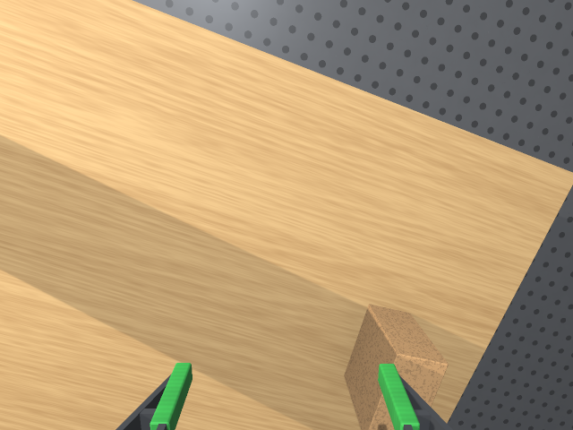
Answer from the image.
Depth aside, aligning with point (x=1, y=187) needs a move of 23cm to the left and 3cm up.
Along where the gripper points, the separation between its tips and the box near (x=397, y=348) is 14cm.
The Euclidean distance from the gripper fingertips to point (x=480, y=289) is 29cm.
